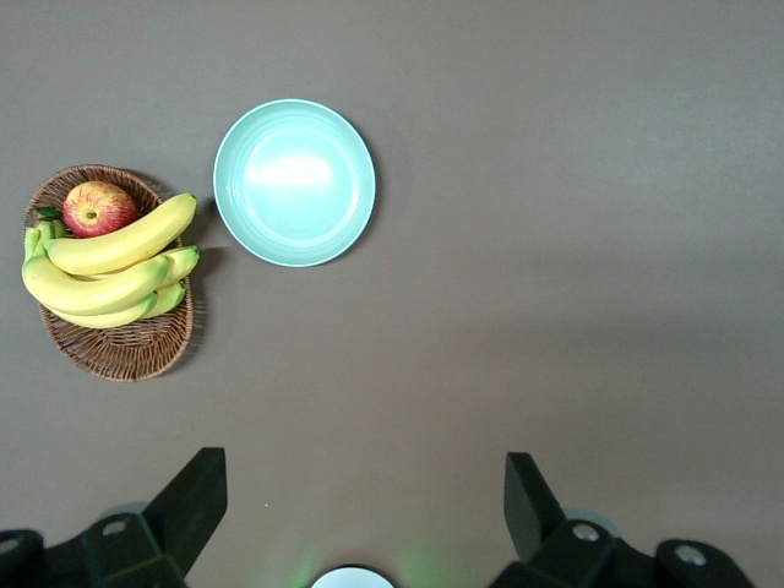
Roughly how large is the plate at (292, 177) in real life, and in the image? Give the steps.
Actual size ≈ 19.8 cm
Opposite edges: (294, 99), (294, 266)
Apparent size = 266 - 99 = 167 px
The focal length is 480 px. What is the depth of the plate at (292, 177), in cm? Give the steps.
Depth = focal length × actual size / apparent size = 480 × 19.8 / 167 = 56.9 cm
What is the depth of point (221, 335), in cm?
64.5
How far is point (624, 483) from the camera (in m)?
0.665
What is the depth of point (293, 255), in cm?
59.9
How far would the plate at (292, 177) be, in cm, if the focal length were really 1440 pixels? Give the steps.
Depth = focal length × actual size / apparent size = 1440 × 19.8 / 167 = 170.7 cm
